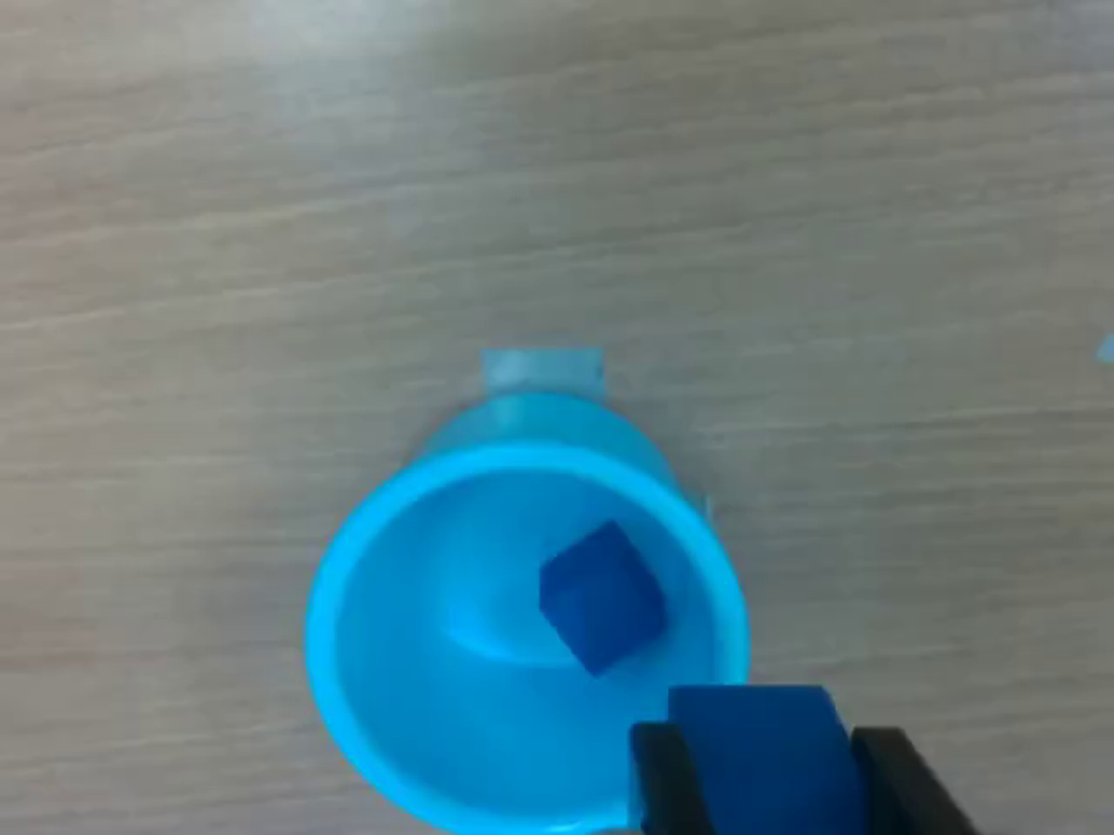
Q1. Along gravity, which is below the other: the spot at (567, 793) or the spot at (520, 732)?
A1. spot at (520, 732)

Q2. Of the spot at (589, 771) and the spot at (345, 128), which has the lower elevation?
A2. spot at (345, 128)

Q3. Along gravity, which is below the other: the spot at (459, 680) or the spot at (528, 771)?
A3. spot at (459, 680)

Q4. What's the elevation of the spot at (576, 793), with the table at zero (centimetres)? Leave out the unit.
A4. 7.3

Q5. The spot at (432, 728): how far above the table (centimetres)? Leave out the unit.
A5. 5.4

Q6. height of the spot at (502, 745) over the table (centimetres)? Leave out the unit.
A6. 5.1

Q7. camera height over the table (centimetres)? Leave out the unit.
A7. 28.6

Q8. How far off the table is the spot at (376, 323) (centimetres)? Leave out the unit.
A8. 0.0

